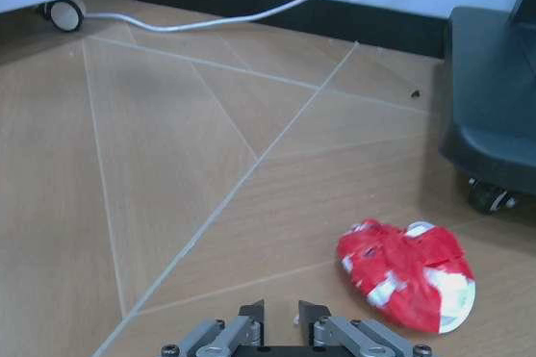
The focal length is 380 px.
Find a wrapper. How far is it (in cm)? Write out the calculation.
Pixel: (405, 274)
Edge pixels: (347, 273), (475, 279)
Span in pixels = √((475 - 347)² + (279 - 273)²) = 128 px
Physical span ≈ 7.7 cm
Depth = focal length · physical span / span in pixels = 380 · 7.7 / 128 = 22.9 cm
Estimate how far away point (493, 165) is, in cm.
24.3
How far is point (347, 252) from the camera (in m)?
0.25
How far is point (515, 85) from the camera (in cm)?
30.7
